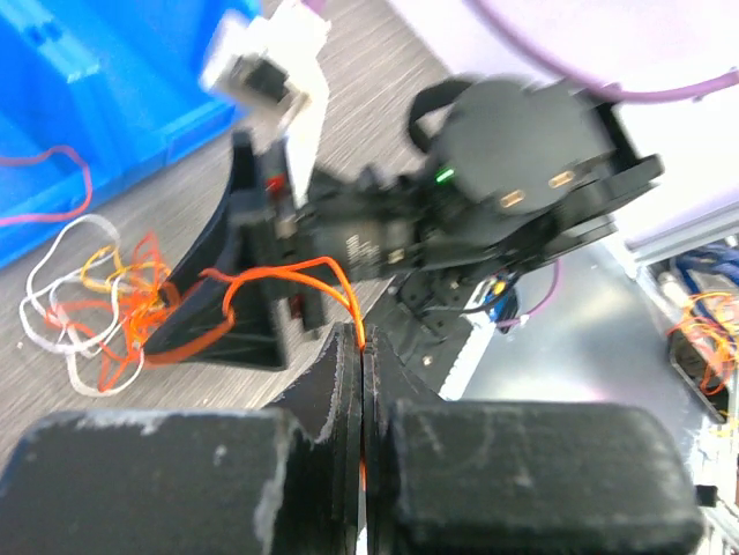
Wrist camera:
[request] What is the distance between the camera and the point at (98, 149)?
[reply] Approx. 11.2 in
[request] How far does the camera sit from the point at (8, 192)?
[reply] Approx. 12.4 in
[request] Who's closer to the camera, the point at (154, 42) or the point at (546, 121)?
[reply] The point at (546, 121)
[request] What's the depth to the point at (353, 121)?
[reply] Approx. 20.2 in
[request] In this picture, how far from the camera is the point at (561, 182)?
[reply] Approx. 6.7 in
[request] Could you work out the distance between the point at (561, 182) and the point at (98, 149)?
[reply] Approx. 10.8 in
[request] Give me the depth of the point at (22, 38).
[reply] Approx. 9.8 in
